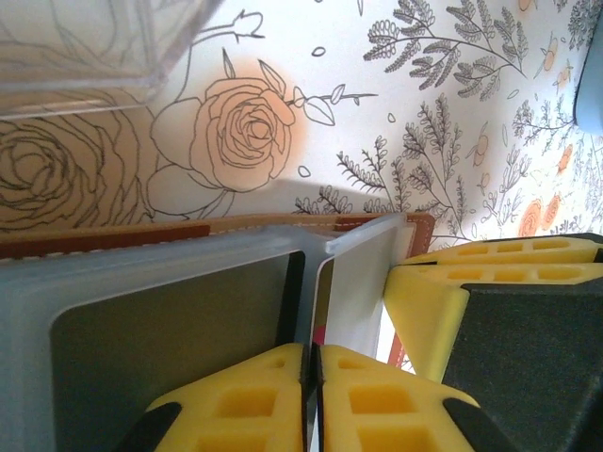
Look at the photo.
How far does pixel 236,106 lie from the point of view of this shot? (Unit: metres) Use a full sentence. The distance between the lens and pixel 236,106 is 0.081 metres.
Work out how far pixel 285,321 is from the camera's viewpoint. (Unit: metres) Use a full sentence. Pixel 285,321 has a depth from the camera of 0.089 metres.
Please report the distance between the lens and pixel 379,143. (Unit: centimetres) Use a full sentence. Pixel 379,143 is at a depth of 11.6 centimetres.
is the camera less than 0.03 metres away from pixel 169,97 No
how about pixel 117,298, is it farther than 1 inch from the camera Yes
